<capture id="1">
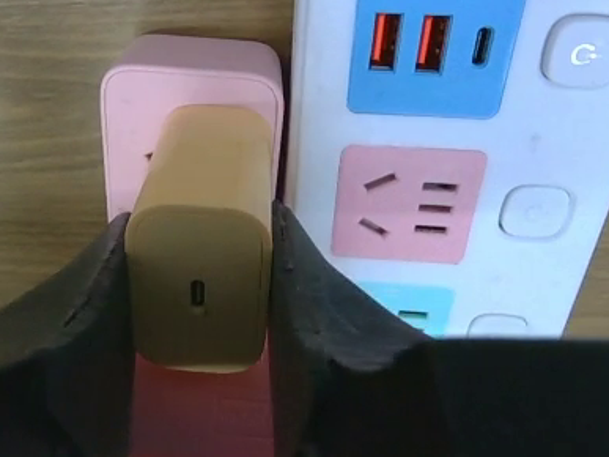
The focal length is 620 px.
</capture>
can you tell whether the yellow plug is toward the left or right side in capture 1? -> Left
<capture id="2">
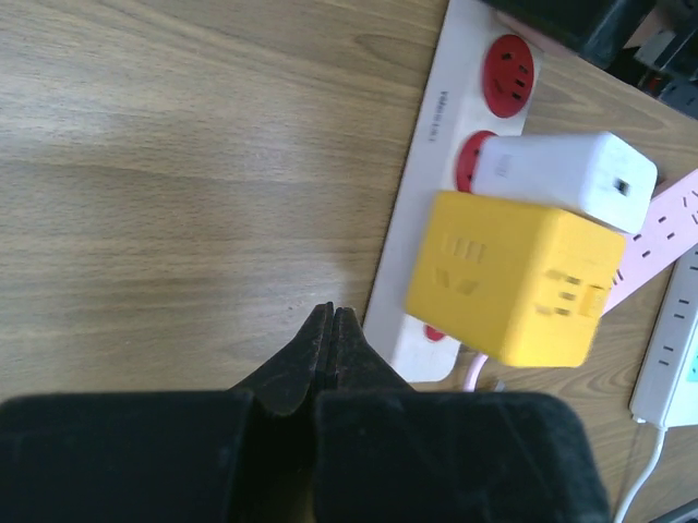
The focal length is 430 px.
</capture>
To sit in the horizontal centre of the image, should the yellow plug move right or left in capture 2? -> Left
